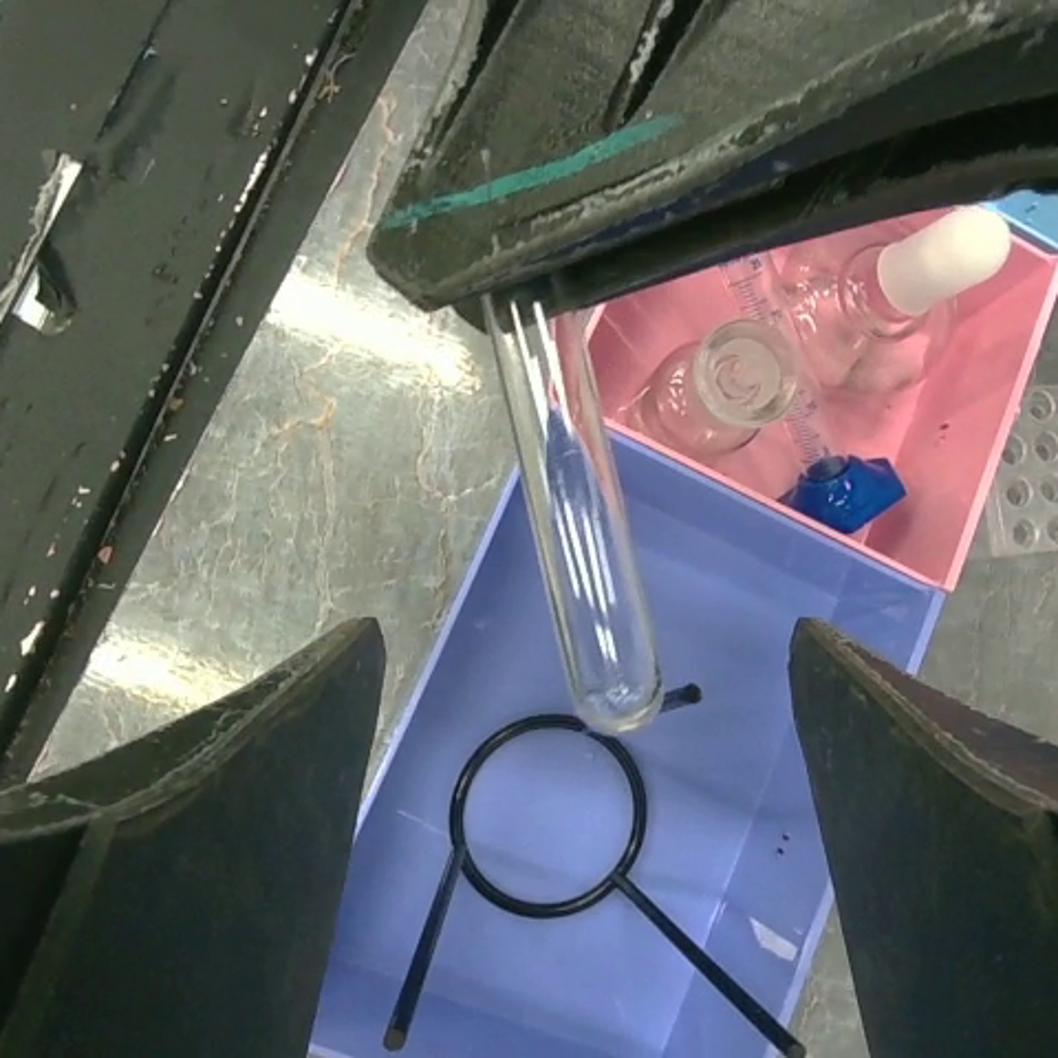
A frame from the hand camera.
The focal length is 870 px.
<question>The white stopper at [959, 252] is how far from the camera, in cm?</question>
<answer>29.7 cm</answer>
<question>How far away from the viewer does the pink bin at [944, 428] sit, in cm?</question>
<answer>37.6 cm</answer>
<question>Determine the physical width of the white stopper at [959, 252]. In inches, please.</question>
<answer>1.0 in</answer>
